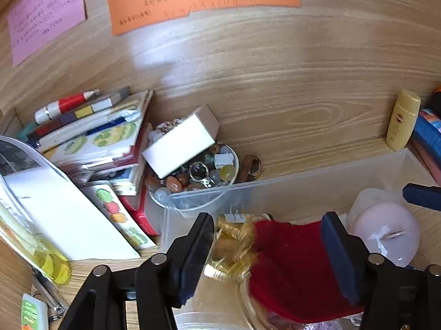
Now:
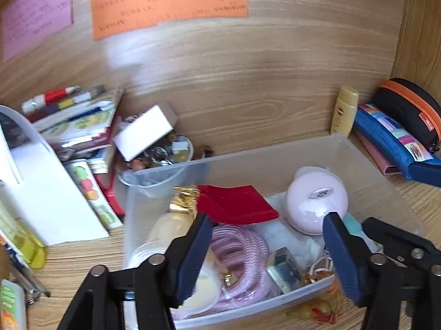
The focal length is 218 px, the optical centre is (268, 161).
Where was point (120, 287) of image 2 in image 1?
on the gripper
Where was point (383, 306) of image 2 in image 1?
on the gripper
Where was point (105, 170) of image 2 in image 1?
[133, 192]
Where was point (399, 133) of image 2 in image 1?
out of view
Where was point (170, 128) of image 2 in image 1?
[210, 141]
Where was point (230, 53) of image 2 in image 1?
[281, 49]
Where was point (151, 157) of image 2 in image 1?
[189, 173]
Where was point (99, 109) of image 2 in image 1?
[123, 119]
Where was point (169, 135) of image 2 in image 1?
[210, 148]
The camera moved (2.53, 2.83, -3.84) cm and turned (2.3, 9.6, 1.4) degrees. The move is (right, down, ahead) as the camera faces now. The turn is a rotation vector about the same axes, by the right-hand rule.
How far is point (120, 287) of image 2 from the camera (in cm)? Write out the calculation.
In image 1: it moves with the camera, so can't triangulate
Depth by eye ≈ 5.8 cm
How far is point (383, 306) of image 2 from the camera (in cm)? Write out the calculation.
In image 1: it moves with the camera, so can't triangulate
Depth by eye ≈ 4.9 cm
